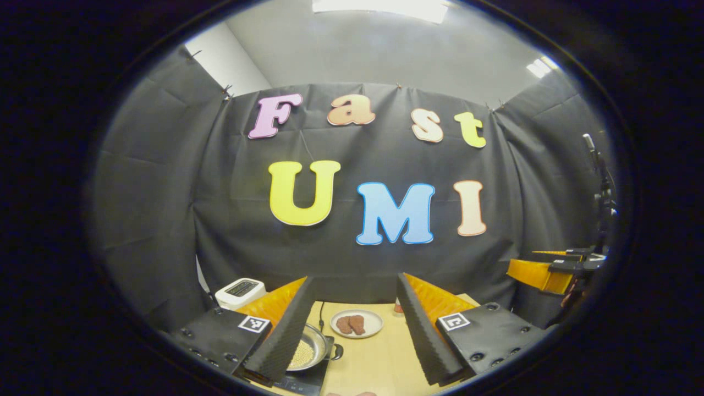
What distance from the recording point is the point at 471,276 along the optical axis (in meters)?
0.72

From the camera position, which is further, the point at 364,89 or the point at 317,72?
the point at 317,72

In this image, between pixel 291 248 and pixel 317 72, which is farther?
pixel 317 72

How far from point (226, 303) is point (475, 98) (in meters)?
2.92

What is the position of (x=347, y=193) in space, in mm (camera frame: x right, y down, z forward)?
(-18, -32, 807)

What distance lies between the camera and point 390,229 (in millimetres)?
780

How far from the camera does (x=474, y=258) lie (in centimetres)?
73.0

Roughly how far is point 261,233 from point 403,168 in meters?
0.80

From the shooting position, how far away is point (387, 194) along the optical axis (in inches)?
31.08

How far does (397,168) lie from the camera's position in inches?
31.95

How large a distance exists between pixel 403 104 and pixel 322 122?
0.49m

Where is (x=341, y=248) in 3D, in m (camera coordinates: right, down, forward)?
(-0.046, 0.257, 0.784)

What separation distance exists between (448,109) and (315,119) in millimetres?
828

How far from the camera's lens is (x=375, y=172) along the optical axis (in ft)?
2.67

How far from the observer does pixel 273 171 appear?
32.14 inches

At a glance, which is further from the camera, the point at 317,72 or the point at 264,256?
the point at 317,72

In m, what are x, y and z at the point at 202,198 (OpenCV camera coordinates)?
(-0.950, -0.012, 0.815)

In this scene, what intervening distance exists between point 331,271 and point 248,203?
573 millimetres

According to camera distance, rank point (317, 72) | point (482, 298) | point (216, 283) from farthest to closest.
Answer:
point (317, 72) > point (216, 283) > point (482, 298)

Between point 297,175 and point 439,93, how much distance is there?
1.10 meters

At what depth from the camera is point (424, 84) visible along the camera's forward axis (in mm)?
1568

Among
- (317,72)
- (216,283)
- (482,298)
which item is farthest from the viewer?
(317,72)

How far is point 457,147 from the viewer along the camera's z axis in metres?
0.81
